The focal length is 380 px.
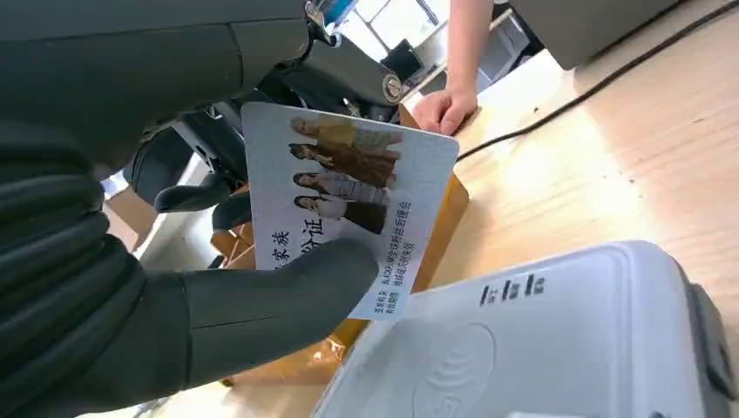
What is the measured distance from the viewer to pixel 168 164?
758 mm

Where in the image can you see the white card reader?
[540,340]

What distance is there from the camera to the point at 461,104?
0.49 metres

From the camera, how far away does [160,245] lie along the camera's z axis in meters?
1.38
